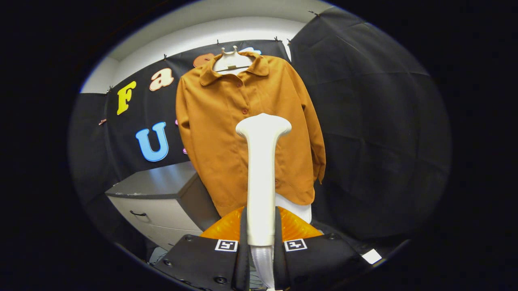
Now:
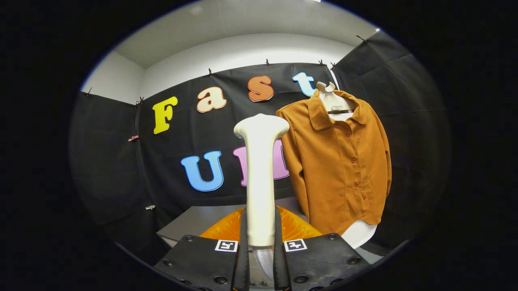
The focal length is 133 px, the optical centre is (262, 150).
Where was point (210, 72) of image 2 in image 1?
[165, 56]
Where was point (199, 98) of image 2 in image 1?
[152, 79]
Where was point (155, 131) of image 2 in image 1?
[118, 113]
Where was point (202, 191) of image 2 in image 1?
[152, 161]
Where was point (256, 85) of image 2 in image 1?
[200, 62]
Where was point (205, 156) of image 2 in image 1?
[153, 127]
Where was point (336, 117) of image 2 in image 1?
[228, 72]
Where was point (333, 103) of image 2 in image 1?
[232, 62]
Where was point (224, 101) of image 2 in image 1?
[171, 79]
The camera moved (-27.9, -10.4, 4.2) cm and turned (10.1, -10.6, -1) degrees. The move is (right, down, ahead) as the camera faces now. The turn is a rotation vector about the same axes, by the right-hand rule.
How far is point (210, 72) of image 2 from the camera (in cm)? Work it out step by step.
In image 1: (165, 56)
Lens distortion: too large to triangulate
Depth by eye: about 87.8 cm
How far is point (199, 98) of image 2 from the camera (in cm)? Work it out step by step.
In image 1: (152, 79)
Lens distortion: too large to triangulate
Depth by eye: about 86.5 cm
